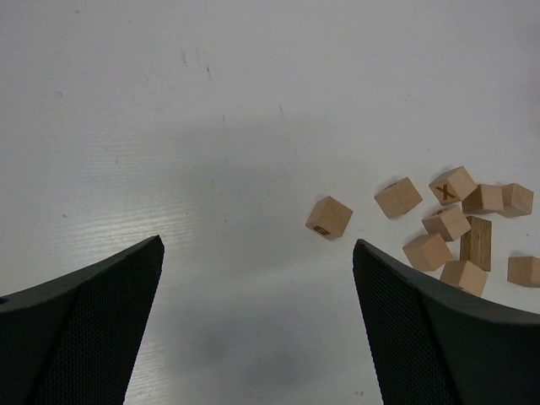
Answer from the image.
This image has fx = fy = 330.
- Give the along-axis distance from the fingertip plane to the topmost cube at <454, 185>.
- 0.167 meters.
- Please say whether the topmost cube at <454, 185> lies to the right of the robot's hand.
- Yes.
